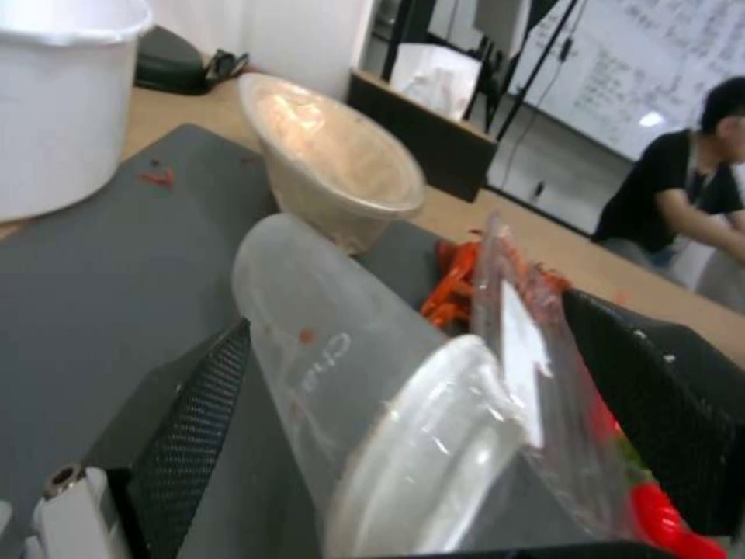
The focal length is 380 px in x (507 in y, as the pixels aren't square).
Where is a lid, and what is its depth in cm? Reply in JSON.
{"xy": [348, 156], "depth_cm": 40.4}
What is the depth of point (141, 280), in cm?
24.3
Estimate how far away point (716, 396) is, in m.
0.071
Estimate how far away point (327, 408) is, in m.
0.145
